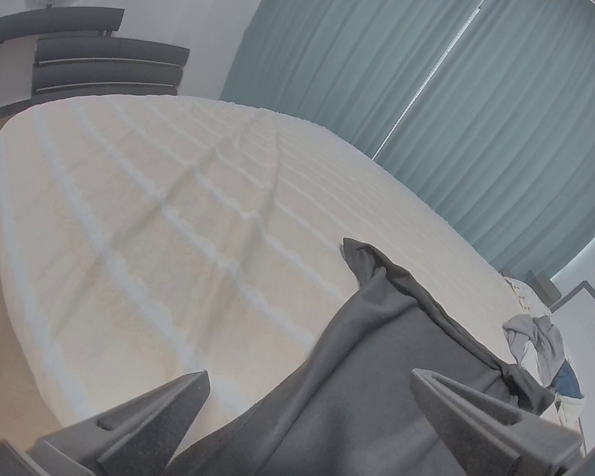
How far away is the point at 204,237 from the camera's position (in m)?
0.21

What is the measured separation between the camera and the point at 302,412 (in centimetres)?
12.1

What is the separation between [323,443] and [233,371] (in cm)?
7.9

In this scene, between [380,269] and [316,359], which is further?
[380,269]

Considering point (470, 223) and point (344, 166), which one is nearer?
point (344, 166)

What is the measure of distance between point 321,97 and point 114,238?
181.3 cm

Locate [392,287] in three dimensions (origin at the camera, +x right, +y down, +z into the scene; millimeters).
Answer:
(129, 64, 276)

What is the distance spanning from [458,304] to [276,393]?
431mm

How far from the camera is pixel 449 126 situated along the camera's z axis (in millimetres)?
1207

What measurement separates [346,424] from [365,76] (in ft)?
6.07

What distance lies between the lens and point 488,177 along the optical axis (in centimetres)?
116.3

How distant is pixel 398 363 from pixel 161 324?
8.57 inches

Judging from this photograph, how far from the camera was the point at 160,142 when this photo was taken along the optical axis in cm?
30.5

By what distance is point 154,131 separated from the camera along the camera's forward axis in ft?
1.06

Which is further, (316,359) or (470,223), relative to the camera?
(470,223)

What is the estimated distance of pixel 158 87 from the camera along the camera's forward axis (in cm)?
147.3

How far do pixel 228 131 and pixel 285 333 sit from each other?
444 millimetres

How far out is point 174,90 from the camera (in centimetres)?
160.2

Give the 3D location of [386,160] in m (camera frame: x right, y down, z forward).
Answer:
(0.635, -0.578, 1.498)

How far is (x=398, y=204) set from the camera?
27.78 inches

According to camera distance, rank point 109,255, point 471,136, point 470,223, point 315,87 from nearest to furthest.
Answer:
point 109,255 → point 471,136 → point 470,223 → point 315,87

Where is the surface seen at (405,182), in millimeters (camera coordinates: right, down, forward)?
(774, -415, 1478)

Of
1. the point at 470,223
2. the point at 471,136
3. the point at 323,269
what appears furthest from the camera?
the point at 470,223
